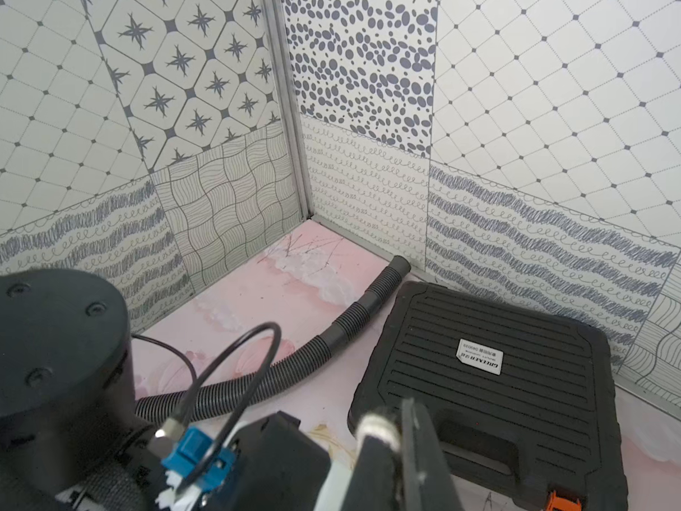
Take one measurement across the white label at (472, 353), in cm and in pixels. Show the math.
Real size ≈ 7.1 cm
Edges: (456, 349), (501, 363)
Size in the image = √((501 - 456)² + (363 - 349)²) = 47 px
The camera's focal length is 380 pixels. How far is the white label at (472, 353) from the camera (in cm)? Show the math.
Depth = focal length · real size / size in the image = 380 · 7.1 / 47 = 57.4 cm
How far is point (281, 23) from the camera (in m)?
0.811
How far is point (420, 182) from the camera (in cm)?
76.7
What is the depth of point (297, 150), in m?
0.963
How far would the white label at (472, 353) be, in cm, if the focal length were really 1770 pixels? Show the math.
Depth = focal length · real size / size in the image = 1770 · 7.1 / 47 = 267.4 cm
